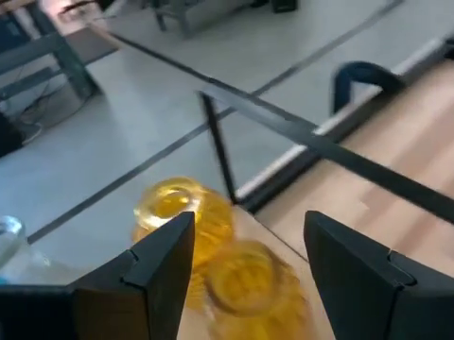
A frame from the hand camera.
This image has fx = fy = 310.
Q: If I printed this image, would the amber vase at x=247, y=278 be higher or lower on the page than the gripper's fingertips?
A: lower
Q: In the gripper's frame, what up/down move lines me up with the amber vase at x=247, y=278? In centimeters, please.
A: down: 4.4
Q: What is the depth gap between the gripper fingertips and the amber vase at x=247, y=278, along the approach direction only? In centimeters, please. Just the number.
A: 2.7
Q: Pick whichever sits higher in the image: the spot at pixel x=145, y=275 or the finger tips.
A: the finger tips
